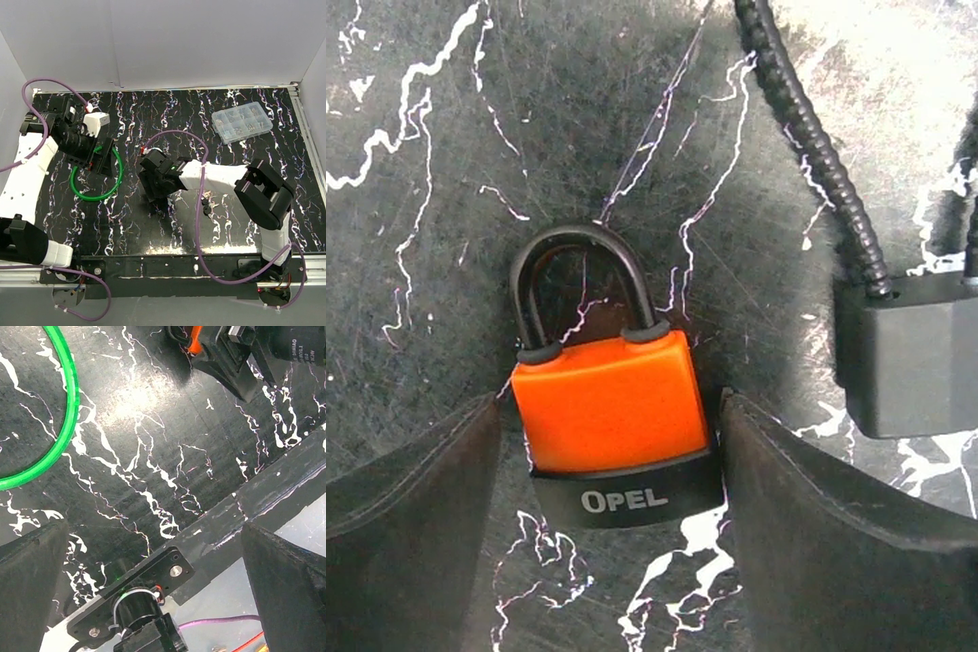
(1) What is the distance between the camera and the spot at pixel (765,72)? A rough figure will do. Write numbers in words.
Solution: Twelve centimetres
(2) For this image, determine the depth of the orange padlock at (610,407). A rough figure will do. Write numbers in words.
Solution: Thirteen centimetres
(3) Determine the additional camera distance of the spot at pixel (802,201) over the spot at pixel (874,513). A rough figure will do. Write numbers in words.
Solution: Six centimetres
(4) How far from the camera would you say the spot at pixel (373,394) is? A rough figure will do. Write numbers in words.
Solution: Sixteen centimetres
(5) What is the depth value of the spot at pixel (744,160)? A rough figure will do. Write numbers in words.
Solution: Thirteen centimetres
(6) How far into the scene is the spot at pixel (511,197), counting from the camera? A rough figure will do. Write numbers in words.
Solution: Fourteen centimetres
